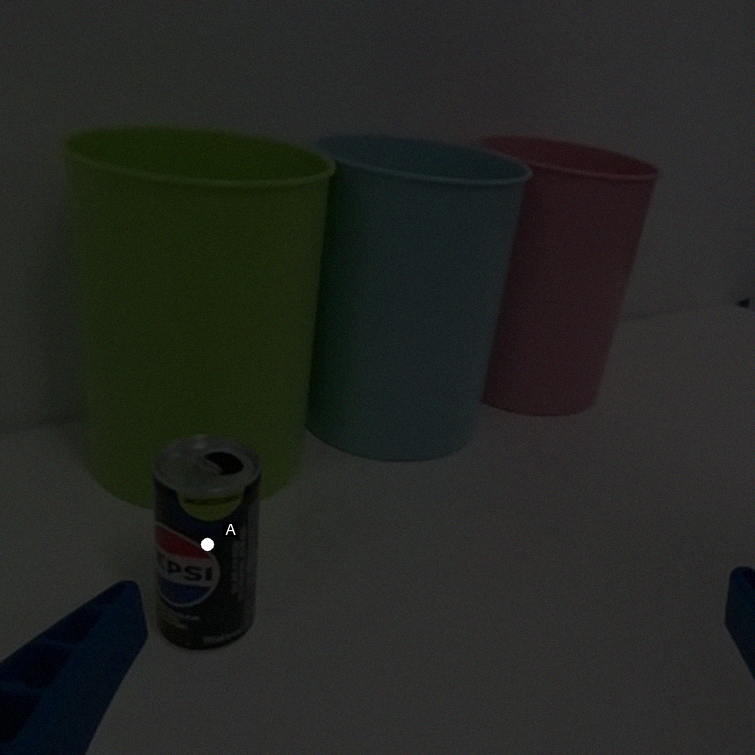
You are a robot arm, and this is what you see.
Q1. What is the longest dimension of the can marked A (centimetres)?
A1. Best guess, 11.1 centimetres.

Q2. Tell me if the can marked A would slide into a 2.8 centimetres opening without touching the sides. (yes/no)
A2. No.

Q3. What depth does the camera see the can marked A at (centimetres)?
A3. That's 37.9 centimetres.

